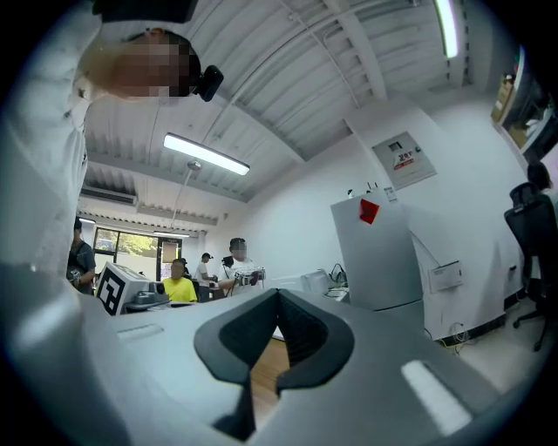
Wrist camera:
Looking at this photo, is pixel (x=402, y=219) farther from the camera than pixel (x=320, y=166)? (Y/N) N
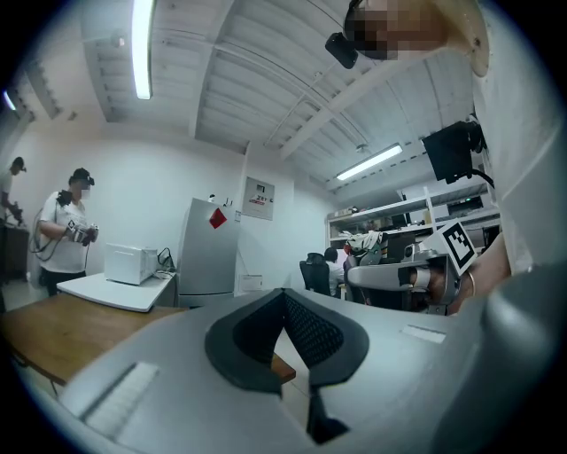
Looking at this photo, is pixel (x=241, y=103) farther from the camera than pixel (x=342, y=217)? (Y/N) N
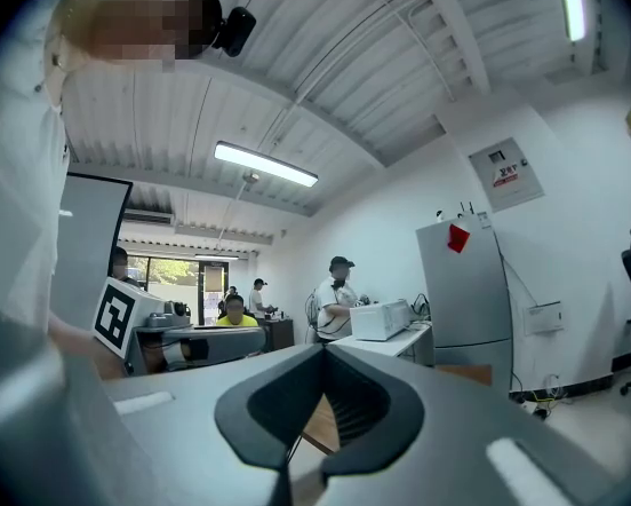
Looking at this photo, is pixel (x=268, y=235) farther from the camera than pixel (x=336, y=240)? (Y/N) Y
